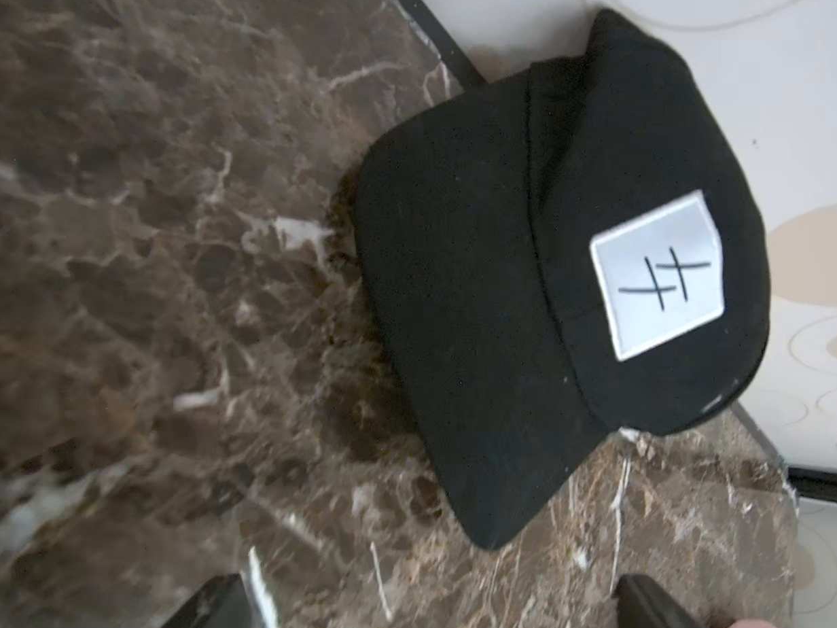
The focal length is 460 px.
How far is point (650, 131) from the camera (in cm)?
17.4
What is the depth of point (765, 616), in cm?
44.2
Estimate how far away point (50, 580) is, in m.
0.101
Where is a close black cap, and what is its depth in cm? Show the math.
Position in the image: (563, 230)
Endpoints: (461, 95), (651, 431)
Size in the image = sqrt((651 - 461)^2 + (431 - 95)^2) = 386 px
Physical size: about 16.0 cm
Depth = focal length * physical size / size in the image = 460 * 16.0 / 386 = 19.1 cm
